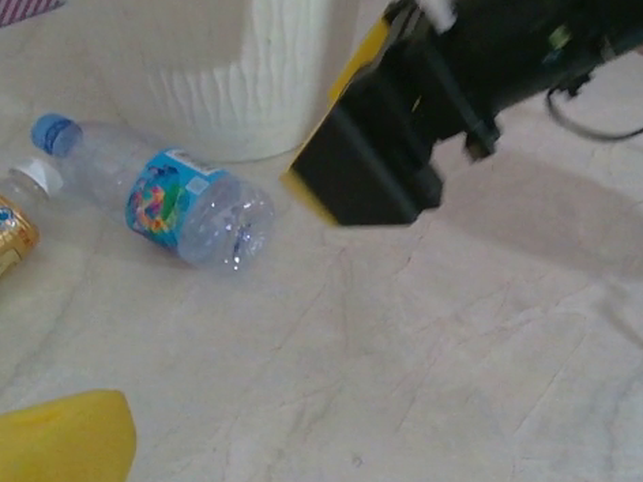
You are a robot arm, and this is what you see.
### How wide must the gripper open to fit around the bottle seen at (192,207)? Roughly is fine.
6 cm

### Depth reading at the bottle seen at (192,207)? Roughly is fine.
36 cm

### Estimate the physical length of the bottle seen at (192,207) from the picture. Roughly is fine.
20 cm

